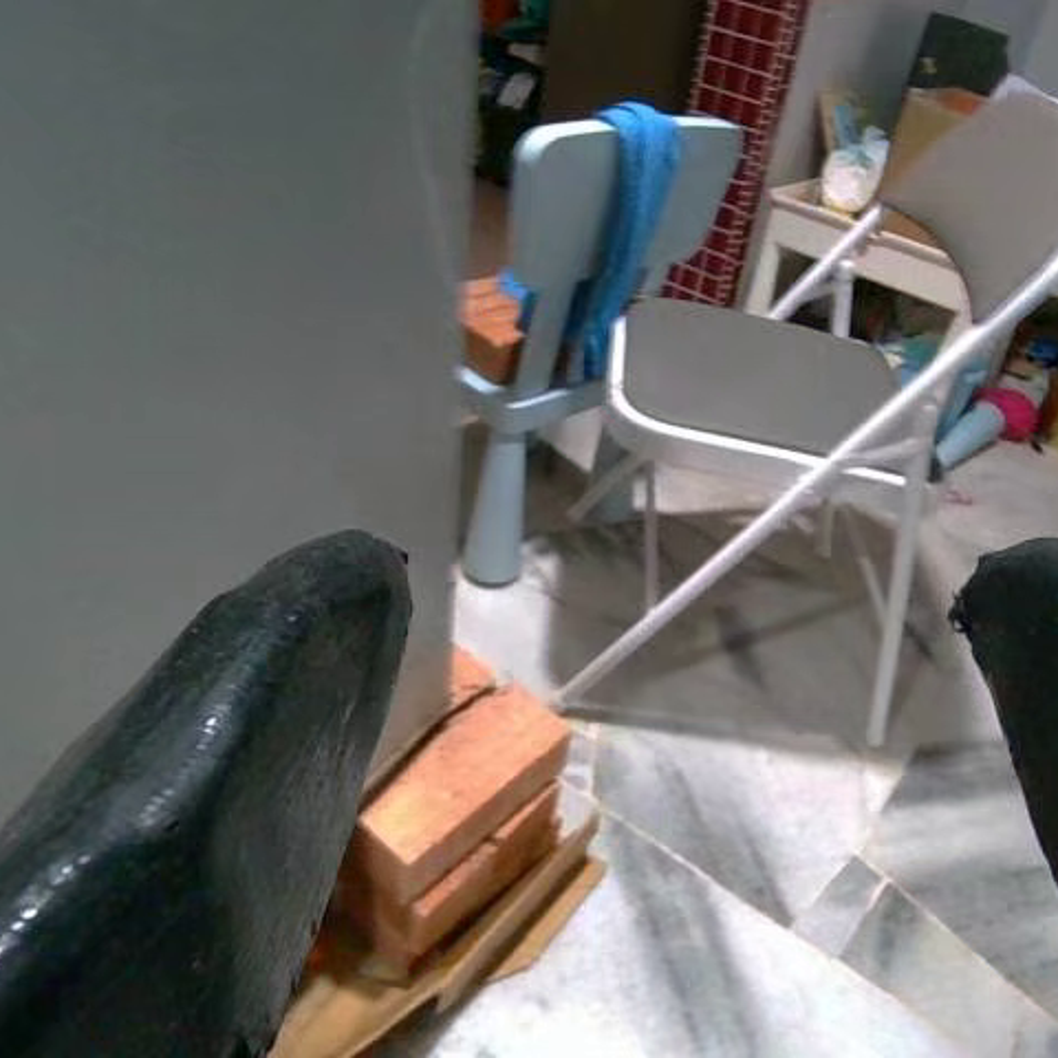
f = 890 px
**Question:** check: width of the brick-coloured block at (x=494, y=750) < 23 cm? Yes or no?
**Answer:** yes

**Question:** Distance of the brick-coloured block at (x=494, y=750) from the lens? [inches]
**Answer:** It's 32.7 in away.

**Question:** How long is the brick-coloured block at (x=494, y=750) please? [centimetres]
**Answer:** Roughly 22.2 cm at its longest.

